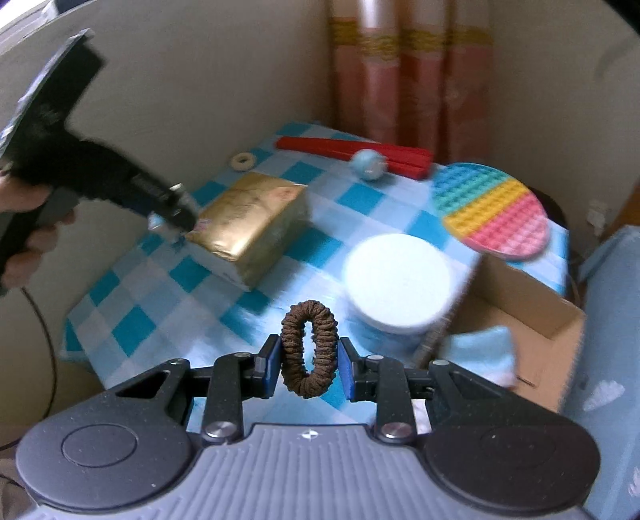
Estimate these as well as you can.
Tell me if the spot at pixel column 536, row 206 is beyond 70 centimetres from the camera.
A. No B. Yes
A. No
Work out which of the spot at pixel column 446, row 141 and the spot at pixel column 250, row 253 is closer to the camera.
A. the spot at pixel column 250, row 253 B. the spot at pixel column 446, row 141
A. the spot at pixel column 250, row 253
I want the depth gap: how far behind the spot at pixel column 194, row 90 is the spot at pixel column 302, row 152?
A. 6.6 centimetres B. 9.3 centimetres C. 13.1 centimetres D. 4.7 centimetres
C. 13.1 centimetres
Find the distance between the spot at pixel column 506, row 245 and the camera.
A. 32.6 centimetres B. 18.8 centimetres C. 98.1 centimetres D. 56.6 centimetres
A. 32.6 centimetres
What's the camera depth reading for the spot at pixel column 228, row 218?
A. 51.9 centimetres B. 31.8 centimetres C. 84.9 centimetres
B. 31.8 centimetres
